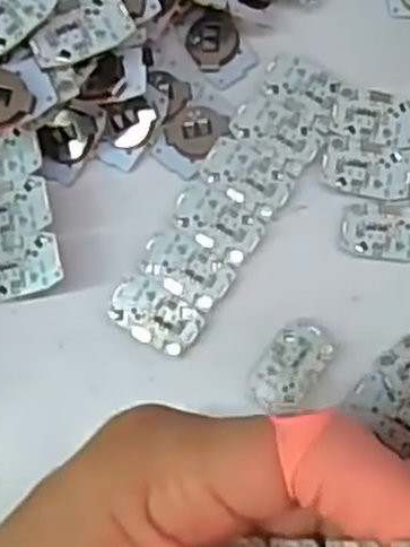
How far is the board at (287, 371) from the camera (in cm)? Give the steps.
Opposite edges: (318, 323), (264, 411)
Physical span ≈ 3.3 cm
Span in pixels = √((318 - 264)² + (411 - 323)²) = 103 px
Focal length ≈ 850 px
Distance = focal length × physical span / span in pixels = 850 × 3.3 / 103 = 27.2 cm
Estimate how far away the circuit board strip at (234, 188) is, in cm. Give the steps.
Opposite edges: (319, 69), (137, 340)
Physical span ≈ 10.9 cm
Span in pixels = √((319 - 137)² + (340 - 69)²) = 326 px
Distance = focal length × physical span / span in pixels = 850 × 10.9 / 326 = 28.4 cm
